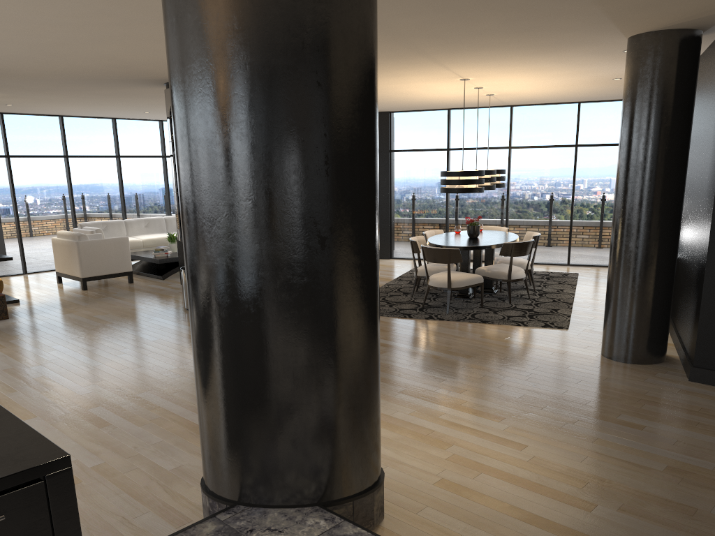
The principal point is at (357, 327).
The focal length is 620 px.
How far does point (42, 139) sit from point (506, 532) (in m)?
11.0

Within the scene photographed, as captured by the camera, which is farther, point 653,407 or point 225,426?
point 653,407

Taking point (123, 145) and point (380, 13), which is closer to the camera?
point (380, 13)

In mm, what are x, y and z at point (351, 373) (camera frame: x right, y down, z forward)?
(-27, 207, 2771)

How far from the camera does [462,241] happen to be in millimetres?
8187

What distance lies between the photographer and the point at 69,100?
8742mm

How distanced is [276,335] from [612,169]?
30.5 feet

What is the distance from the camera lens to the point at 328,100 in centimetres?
245

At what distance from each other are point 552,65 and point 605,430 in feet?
13.7

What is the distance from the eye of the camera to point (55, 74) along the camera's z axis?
645cm

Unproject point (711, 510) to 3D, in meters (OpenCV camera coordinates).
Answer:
(1.81, 0.94, 3.16)

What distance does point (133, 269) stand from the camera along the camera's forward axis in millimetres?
10804

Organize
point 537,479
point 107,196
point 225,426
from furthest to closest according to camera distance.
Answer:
point 107,196 → point 537,479 → point 225,426

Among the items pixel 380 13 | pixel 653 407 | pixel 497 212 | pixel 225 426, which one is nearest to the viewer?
pixel 225 426

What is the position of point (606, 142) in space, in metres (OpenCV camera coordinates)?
(4.13, -3.07, 10.22)

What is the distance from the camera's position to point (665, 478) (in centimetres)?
349

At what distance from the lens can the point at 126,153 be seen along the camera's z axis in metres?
12.0

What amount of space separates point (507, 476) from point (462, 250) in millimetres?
4930

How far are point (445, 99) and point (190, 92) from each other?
777cm

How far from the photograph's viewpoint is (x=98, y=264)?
9.45 metres

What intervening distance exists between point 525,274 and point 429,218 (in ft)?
12.9

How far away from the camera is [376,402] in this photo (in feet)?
9.64

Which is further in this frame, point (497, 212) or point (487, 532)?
point (497, 212)
